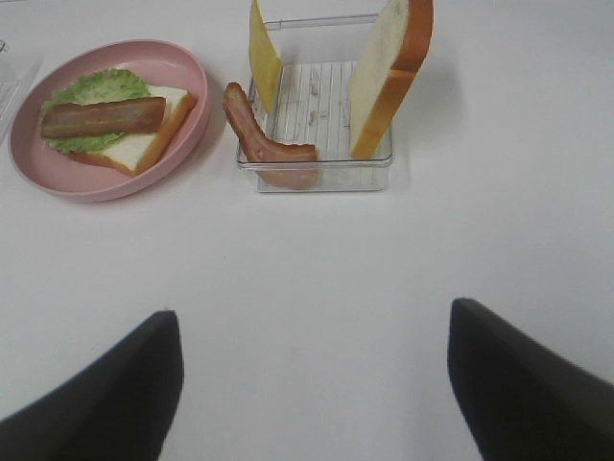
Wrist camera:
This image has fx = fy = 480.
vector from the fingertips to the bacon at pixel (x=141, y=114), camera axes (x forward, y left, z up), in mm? (345, 160, 126)
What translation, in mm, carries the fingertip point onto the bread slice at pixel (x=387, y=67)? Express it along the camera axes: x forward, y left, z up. (250, -62, 143)
